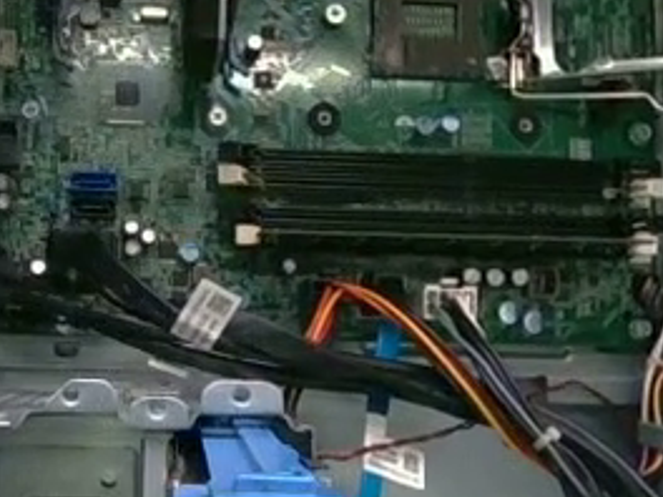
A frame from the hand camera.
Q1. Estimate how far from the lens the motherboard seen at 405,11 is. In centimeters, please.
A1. 37.4 cm

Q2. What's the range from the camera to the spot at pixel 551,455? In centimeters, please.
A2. 30.9 cm

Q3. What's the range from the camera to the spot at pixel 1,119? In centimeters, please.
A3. 33.5 cm

